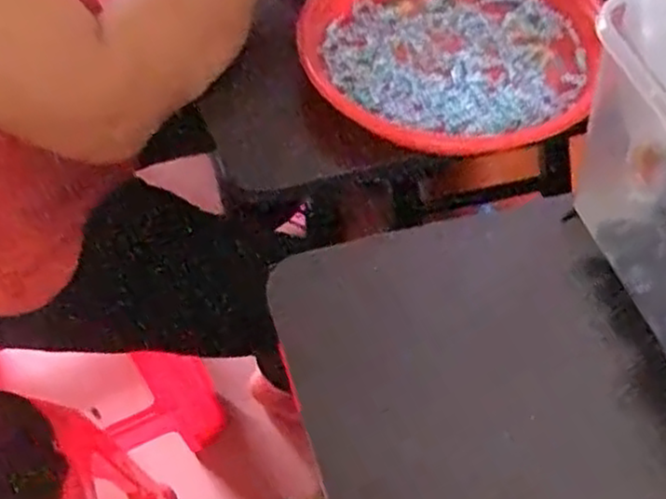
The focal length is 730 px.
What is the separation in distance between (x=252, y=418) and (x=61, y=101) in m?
0.621

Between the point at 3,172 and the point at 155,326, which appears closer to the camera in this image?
the point at 3,172

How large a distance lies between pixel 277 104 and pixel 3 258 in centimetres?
29.7

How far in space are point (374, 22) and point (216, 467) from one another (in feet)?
2.624

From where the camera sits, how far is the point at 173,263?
74.3 centimetres

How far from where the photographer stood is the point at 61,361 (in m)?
1.198

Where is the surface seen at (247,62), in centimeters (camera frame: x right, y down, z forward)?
(-6.9, -14.3, 60.9)

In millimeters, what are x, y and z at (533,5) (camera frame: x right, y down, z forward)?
(167, -198, 658)

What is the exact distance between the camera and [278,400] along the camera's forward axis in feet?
3.980

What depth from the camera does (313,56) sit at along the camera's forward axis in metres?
0.616

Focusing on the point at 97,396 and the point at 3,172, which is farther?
the point at 97,396

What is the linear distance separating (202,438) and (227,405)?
0.070 m

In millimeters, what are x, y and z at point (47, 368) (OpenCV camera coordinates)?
(-482, 202, 1195)

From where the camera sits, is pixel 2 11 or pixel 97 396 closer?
pixel 2 11

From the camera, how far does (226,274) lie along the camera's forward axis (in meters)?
0.757

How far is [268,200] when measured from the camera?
25.50 inches

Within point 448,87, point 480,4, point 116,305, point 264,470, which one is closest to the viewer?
point 448,87

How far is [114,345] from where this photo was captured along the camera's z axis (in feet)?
2.580

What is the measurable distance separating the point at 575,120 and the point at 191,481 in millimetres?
879

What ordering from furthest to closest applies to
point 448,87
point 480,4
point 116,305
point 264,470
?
point 264,470
point 116,305
point 480,4
point 448,87

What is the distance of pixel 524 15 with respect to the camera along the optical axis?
0.655 metres

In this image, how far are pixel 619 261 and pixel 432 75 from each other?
8.59 inches

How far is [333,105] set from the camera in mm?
569
